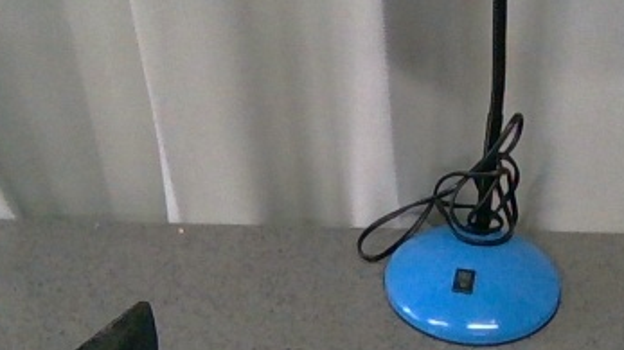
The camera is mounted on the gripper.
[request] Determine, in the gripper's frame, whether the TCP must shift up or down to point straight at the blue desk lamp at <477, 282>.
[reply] down
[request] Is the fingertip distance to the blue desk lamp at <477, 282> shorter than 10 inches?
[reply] nope
